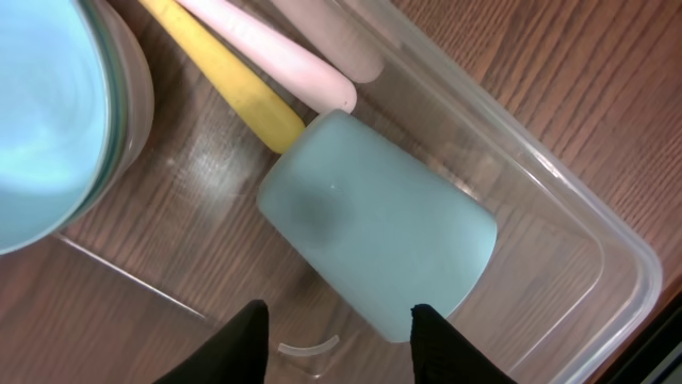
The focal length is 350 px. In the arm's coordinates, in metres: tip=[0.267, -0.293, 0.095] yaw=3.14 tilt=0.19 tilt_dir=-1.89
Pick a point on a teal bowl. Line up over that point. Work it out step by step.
Teal bowl: pixel (58, 144)
Where the gripper would land: (333, 252)
Offset right in the picture ≈ -0.127 m
Offset up in the picture ≈ 0.036 m
Picture right, in the arm's axes = (cos(yaw), sin(yaw)) = (cos(3.14), sin(3.14)) = (-1.000, 0.002)
Picture up, in the arm's axes = (-sin(yaw), cos(yaw)) = (-0.002, -1.000)
Move = offset right × picture right + offset up × picture up = -0.127 × (-1.000, 0.002) + 0.036 × (-0.002, -1.000) = (0.127, -0.036) m
Goal = tip + move = (0.267, -0.293) + (0.127, -0.036) = (0.394, -0.329) m
Distance to move = √(0.127² + (-0.036)²) = 0.132 m
Lined up before the move (within 0.02 m)? 0.132 ≥ 0.02, so no
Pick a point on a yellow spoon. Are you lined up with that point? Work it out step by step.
Yellow spoon: pixel (263, 111)
Where the gripper would land: (333, 252)
Offset right in the picture ≈ -0.032 m
Offset up in the picture ≈ 0.050 m
Picture right, in the arm's axes = (cos(yaw), sin(yaw)) = (cos(3.14), sin(3.14)) = (-1.000, 0.002)
Picture up, in the arm's axes = (-sin(yaw), cos(yaw)) = (-0.002, -1.000)
Move = offset right × picture right + offset up × picture up = -0.032 × (-1.000, 0.002) + 0.050 × (-0.002, -1.000) = (0.032, -0.050) m
Goal = tip + move = (0.267, -0.293) + (0.032, -0.050) = (0.299, -0.343) m
Distance to move = √(0.032² + (-0.050)²) = 0.059 m
Lined up (within 0.02 m)? 0.059 ≥ 0.02, so no
